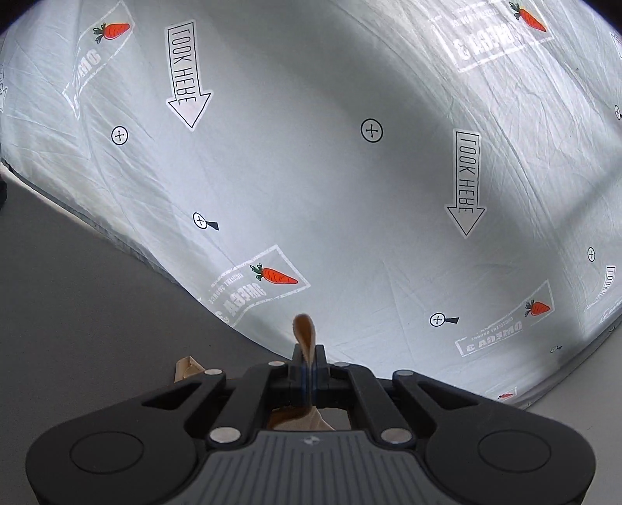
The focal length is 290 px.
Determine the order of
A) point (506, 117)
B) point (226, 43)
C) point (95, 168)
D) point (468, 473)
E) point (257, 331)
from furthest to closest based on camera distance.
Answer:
point (257, 331)
point (95, 168)
point (506, 117)
point (226, 43)
point (468, 473)

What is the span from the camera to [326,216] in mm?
369

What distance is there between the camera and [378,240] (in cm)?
38.4

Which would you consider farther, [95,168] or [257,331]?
[257,331]

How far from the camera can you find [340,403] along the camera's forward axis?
0.102m

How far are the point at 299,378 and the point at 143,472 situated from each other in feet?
0.231

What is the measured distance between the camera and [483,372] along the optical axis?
0.590m

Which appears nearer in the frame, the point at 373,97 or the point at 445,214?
the point at 373,97

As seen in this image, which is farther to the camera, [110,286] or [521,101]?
[110,286]

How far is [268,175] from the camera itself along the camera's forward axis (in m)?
0.344

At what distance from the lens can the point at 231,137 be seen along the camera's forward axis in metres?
0.318

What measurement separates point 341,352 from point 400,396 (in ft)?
1.553

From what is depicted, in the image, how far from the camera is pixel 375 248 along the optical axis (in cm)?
38.9

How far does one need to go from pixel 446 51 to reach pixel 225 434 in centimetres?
41.6

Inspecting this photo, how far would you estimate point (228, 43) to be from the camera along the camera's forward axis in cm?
24.9

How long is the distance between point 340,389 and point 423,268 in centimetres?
34.4

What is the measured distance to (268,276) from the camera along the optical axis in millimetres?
438

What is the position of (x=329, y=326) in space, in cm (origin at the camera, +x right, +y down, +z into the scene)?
(3.1, 7.2, 49.3)

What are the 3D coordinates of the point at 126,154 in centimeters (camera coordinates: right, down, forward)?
(-27.6, -19.5, 34.0)

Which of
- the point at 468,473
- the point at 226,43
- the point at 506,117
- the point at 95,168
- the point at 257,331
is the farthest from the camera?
the point at 257,331

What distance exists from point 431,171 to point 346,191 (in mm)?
116

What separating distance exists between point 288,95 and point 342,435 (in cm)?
34.4

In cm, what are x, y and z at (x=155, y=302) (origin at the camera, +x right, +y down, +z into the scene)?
(-25.9, 3.1, 43.7)
